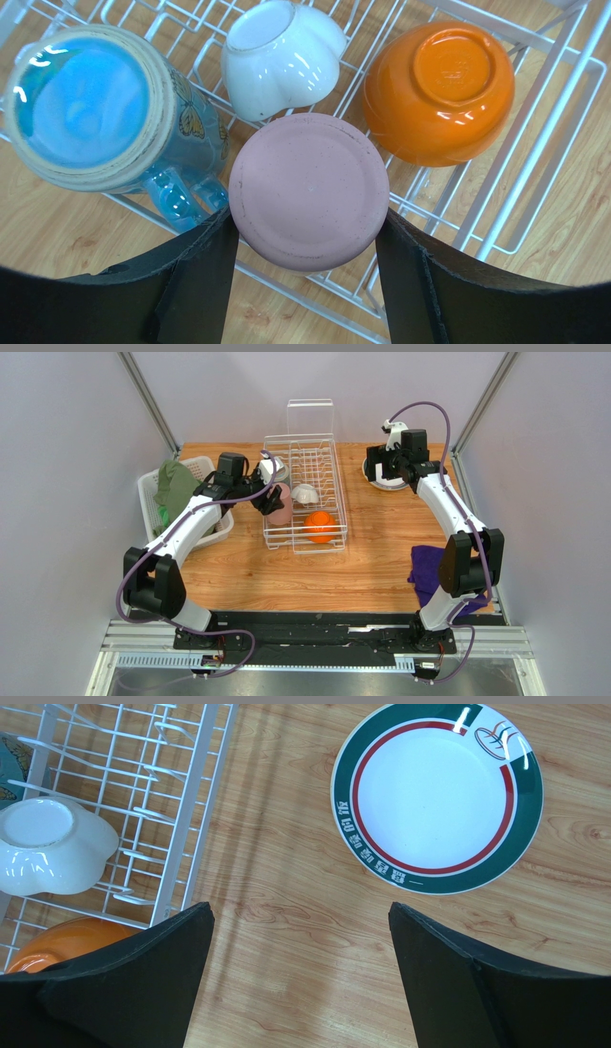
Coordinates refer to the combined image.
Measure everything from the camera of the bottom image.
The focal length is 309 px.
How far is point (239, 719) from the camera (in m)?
0.35
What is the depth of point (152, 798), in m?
0.35
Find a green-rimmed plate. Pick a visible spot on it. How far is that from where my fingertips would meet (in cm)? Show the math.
Where the fingertips would meet: at (300, 910), depth ≈ 14.9 cm
Green-rimmed plate: at (438, 798), depth ≈ 31.7 cm
Forward = object depth - fingertip depth = 31.7 - 14.9 = 16.8 cm
Right of the fingertips ≈ 14.2 cm
Down from the fingertips ≈ -9.7 cm
Distance = √(forward² + right² + down²) = √(16.8² + 14.2² + (-9.7)²) = 24.0 cm
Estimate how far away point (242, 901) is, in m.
0.34
